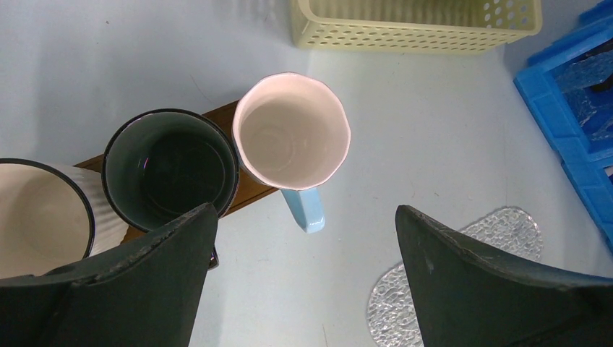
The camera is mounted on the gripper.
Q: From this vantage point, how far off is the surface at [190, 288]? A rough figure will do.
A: 5 inches
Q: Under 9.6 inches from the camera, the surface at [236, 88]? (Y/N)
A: N
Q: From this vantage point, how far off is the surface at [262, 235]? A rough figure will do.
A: 14 inches
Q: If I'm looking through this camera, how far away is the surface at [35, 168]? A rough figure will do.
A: 8 inches
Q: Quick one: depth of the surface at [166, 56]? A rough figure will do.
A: 13 inches
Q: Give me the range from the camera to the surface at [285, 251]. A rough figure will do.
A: 14 inches
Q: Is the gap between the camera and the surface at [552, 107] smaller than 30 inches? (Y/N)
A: Y
